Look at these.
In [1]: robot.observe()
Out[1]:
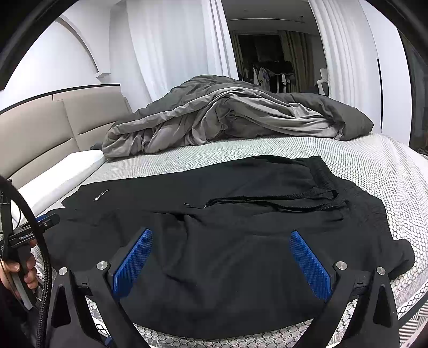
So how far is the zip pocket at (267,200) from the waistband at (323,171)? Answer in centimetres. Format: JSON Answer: {"result_cm": 16}
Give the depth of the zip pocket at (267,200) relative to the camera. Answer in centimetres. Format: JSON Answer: {"result_cm": 26}
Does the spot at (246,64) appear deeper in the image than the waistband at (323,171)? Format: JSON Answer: {"result": true}
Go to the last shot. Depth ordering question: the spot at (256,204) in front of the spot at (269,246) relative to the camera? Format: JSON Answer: {"result": false}
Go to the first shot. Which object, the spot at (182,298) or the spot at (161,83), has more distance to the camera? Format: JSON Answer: {"result": "spot at (161,83)"}
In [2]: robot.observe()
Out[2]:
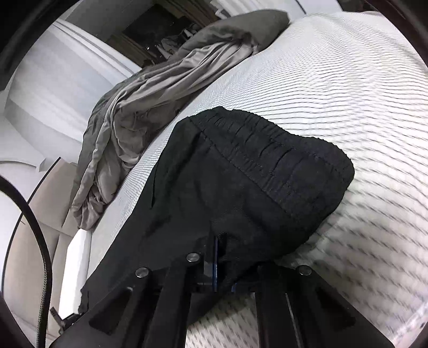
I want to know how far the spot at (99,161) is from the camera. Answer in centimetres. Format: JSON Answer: {"result_cm": 59}
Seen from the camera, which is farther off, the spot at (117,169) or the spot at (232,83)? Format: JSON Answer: {"result": "spot at (117,169)"}
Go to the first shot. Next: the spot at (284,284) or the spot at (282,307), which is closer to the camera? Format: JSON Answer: {"result": "spot at (282,307)"}
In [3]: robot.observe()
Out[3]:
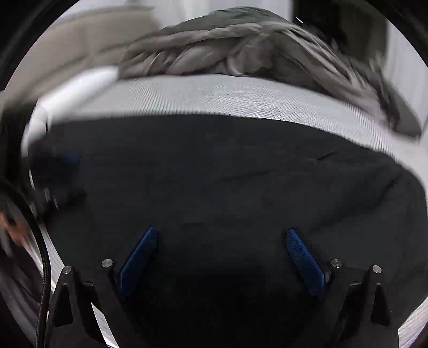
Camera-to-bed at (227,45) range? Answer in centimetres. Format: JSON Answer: {"result_cm": 49}
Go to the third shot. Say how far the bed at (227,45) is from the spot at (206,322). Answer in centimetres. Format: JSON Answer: {"result_cm": 75}
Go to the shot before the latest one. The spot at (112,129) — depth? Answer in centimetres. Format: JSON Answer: {"result_cm": 54}
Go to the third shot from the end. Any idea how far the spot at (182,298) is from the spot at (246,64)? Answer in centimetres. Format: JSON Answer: {"result_cm": 395}
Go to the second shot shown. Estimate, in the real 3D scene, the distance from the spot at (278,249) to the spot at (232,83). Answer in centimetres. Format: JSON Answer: {"result_cm": 44}
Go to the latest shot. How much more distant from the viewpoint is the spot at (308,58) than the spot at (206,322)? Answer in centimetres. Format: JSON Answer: {"result_cm": 35}
